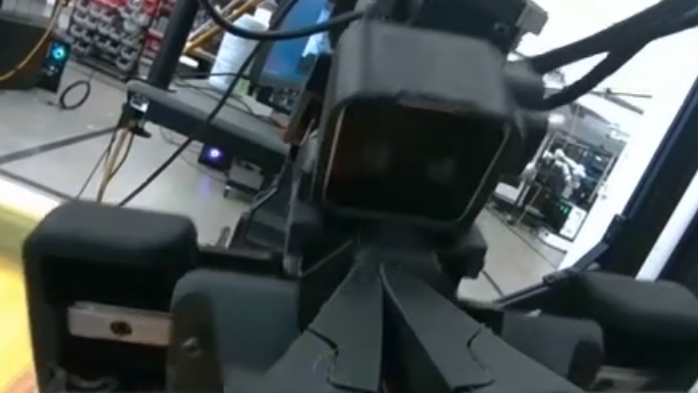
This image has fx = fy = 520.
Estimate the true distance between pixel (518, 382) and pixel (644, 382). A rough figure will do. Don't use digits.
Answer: twelve centimetres
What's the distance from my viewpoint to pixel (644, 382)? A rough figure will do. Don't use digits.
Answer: fifteen centimetres
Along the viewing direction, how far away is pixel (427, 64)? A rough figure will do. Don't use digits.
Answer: thirteen centimetres
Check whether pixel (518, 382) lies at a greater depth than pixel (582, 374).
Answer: nope
